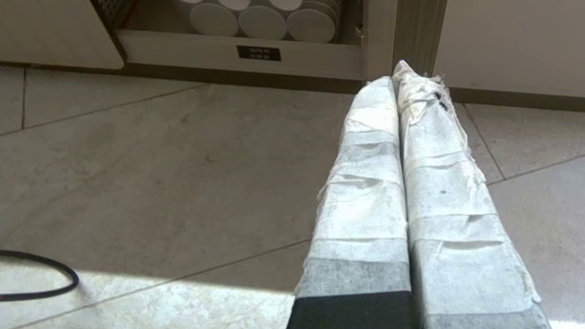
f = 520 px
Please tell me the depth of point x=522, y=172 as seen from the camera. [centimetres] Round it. 80 centimetres, roughly.
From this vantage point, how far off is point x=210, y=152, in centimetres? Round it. That's 88 centimetres.
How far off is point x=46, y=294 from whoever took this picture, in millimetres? Estimated at 785 millimetres.
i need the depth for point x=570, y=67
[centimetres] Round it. 75 centimetres, roughly.
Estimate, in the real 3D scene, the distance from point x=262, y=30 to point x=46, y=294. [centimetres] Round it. Roughly 50 centimetres.
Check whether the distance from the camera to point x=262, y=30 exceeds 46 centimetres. Yes
